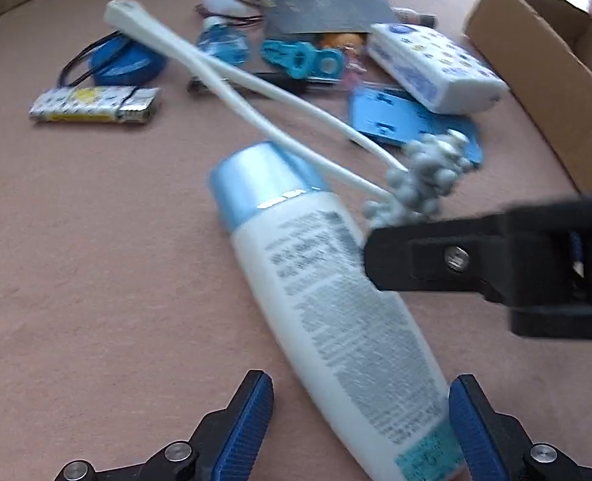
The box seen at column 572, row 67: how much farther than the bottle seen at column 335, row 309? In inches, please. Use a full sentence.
The difference in camera distance, the box seen at column 572, row 67 minus the bottle seen at column 335, row 309, is 2.1 inches.
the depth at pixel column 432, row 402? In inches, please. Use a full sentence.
In this image, the depth of pixel column 432, row 402 is roughly 4.2 inches.
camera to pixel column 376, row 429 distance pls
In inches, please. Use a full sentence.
The photo places pixel column 376, row 429 at a depth of 4.1 inches.
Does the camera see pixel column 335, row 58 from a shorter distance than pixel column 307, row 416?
nope
